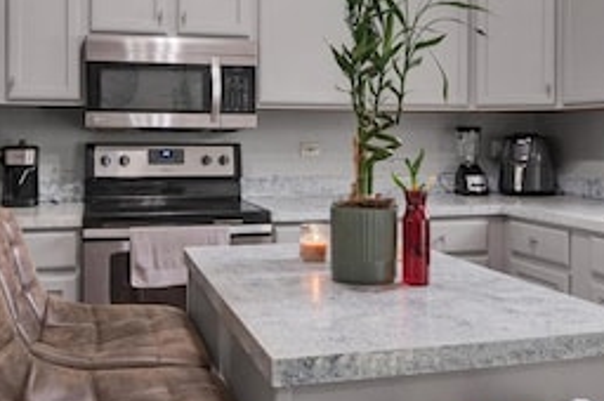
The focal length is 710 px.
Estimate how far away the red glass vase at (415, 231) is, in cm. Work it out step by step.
Edges: (416, 188), (415, 286)
Real span ≈ 20.9 cm
Span in pixels = sqrt((416 - 415)^2 + (286 - 188)^2) = 98 px
Depth = focal length * real span / span in pixels = 710 * 20.9 / 98 = 151.4 cm
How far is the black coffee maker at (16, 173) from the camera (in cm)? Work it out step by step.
Edges: (19, 140), (19, 207)
Real span ≈ 31.3 cm
Span in pixels = 207 - 140 = 67 px
Depth = focal length * real span / span in pixels = 710 * 31.3 / 67 = 331.7 cm
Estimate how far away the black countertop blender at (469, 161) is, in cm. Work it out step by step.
Edges: (472, 126), (471, 196)
Real span ≈ 39.4 cm
Span in pixels = sqrt((472 - 471)^2 + (196 - 126)^2) = 70 px
Depth = focal length * real span / span in pixels = 710 * 39.4 / 70 = 399.6 cm
